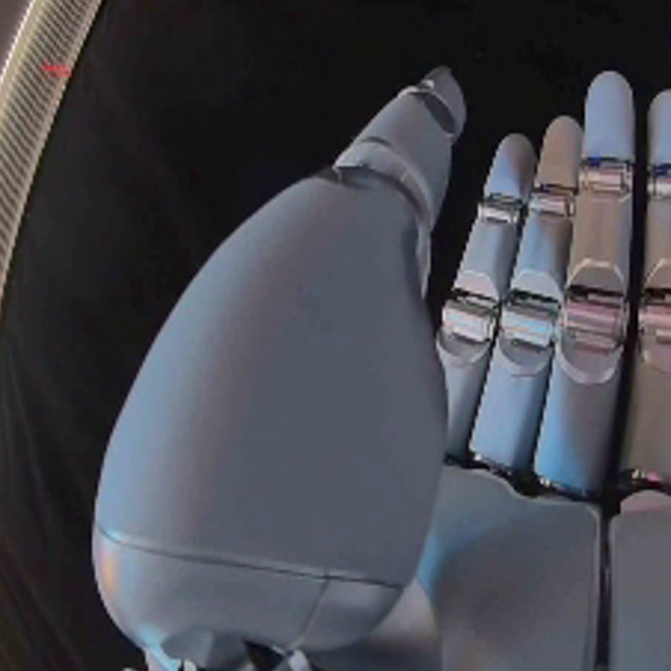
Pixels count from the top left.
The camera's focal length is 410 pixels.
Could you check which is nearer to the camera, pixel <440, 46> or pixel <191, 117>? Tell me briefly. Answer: Between pixel <440, 46> and pixel <191, 117>, the one closer to the camera is pixel <440, 46>.
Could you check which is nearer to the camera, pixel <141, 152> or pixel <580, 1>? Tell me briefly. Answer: Between pixel <141, 152> and pixel <580, 1>, the one closer to the camera is pixel <580, 1>.
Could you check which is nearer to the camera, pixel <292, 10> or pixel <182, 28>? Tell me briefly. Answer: Between pixel <292, 10> and pixel <182, 28>, the one closer to the camera is pixel <292, 10>.
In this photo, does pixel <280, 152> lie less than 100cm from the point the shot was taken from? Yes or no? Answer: yes
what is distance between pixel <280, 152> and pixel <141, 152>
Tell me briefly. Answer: The estimated distance from pixel <141, 152> to pixel <280, 152> is 38.7cm.
